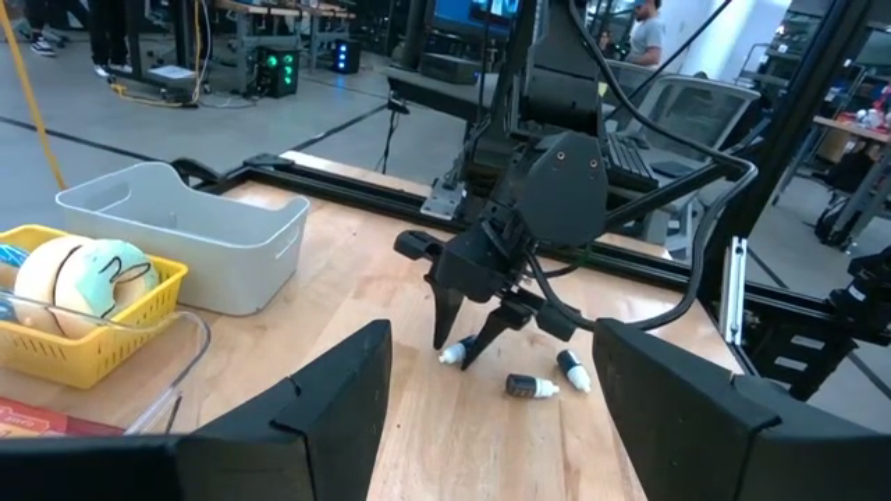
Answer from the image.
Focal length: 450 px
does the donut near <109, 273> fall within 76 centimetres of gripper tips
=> Yes.
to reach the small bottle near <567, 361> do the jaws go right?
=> Yes.
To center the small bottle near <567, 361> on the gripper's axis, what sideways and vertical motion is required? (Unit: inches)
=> 4.3 to the right, then 8.0 down
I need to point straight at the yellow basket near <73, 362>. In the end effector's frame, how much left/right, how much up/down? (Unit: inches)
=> 10.8 to the left, then 4.8 down
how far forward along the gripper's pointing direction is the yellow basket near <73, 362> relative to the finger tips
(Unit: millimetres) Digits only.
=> 169
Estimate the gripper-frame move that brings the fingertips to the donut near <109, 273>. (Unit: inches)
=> 10.3 to the left, then 2.8 down, then 8.2 forward
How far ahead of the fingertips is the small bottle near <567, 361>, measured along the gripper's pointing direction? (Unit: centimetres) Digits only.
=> 29.7
